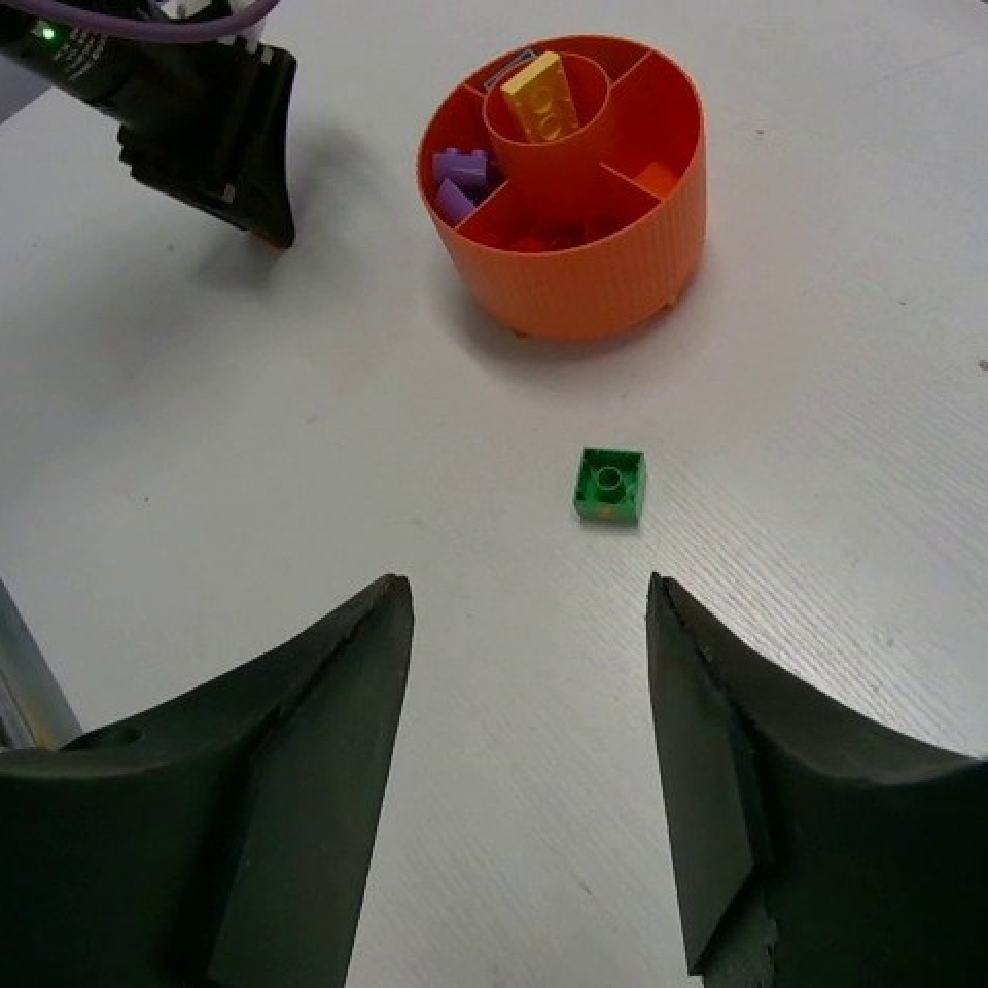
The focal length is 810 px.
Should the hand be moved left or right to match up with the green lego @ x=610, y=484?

Right

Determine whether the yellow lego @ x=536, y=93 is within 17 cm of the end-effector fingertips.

No

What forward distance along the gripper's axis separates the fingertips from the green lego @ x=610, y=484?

Around 19.3 cm

